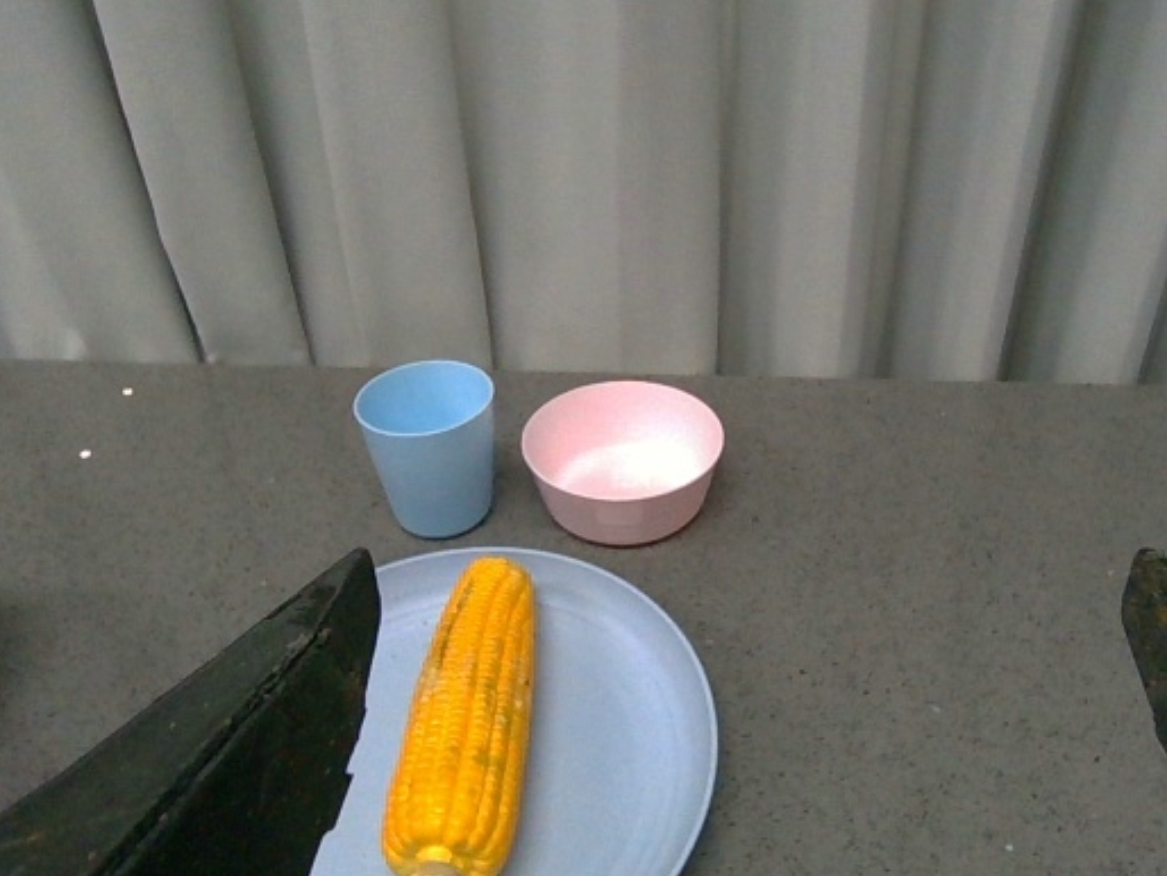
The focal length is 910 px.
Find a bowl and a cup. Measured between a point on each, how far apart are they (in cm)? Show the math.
Bowl: pixel (620, 455), depth: about 58.6 cm
Cup: pixel (434, 402), depth: about 54.1 cm
Gap in the image plane: about 11.5 cm
Depth gap = 58.6 - 54.1 = 4.5 cm
Total distance = sqrt(gap in the image plane^2 + depth gap^2) = sqrt(11.5^2 + 4.5^2) = 12.3 cm
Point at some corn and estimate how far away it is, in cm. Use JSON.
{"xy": [455, 802], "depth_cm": 32.5}
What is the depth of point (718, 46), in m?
0.583
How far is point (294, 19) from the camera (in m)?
0.577
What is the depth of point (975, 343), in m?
0.672
